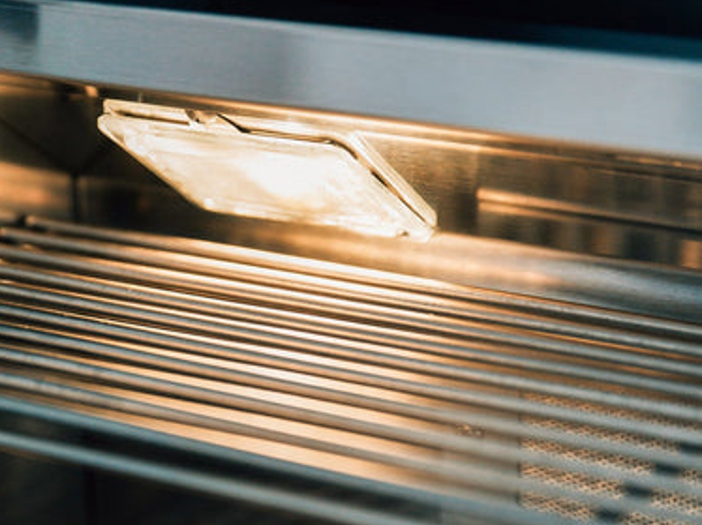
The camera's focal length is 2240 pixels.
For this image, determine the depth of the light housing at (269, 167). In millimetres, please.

Looking through the camera, the light housing at (269, 167) is about 833 mm away.

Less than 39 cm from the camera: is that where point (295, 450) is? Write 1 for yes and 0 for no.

0

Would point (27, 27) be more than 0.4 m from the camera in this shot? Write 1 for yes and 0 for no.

1

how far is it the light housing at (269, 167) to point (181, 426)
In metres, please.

The 3D distance between the light housing at (269, 167) and point (181, 426) comes to 0.114 m.

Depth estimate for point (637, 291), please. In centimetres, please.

The depth of point (637, 291) is 84.3 cm.

